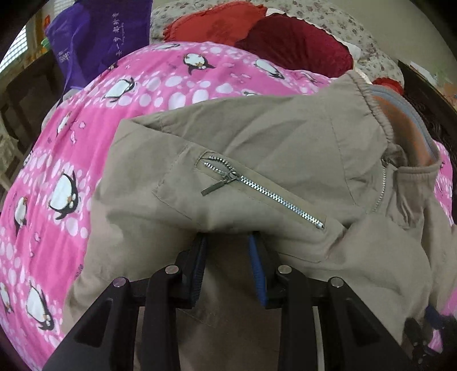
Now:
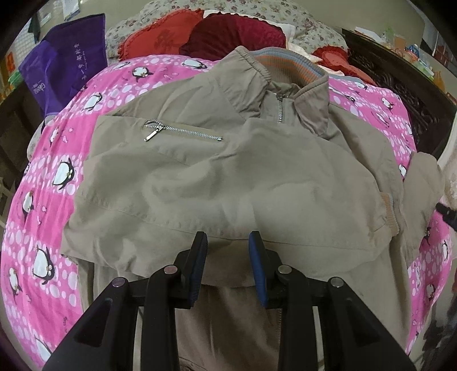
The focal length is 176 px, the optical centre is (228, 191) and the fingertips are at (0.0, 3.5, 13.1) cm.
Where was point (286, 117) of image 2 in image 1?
[386, 192]
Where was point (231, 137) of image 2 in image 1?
[334, 226]
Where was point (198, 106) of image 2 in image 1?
[297, 155]
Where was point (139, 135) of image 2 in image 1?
[191, 178]
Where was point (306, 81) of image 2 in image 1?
[416, 152]
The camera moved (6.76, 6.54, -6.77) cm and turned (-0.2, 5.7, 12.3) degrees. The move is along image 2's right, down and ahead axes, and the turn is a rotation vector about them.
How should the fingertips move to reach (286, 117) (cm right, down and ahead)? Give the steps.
Match in image 1: (386, 192)
Lens distortion: too large to triangulate
Depth by eye ≈ 20.6 cm
Right of the camera ≈ 7.5 cm
Down from the camera ≈ -9.6 cm
Offset = (right, down, depth) - fingertips = (7.5, -9.6, 20.6) - (0.0, 3.5, 13.1) = (7.5, -13.1, 7.5) cm
Between the fingers? no
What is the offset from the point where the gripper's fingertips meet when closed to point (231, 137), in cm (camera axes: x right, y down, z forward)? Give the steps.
Match in image 1: (334, 226)
Lens distortion: too large to triangulate
Depth by eye ≈ 18.8 cm
Right of the camera = (x - centre x) · depth / focal length = (231 - 228) · 18.8 / 176 = 0.3 cm
Down from the camera = (y - centre y) · depth / focal length = (137 - 191) · 18.8 / 176 = -5.8 cm
Offset = (right, down, depth) - fingertips = (0.3, -5.8, 18.8) - (0.0, 3.5, 13.1) = (0.3, -9.3, 5.7) cm
Between the fingers? no
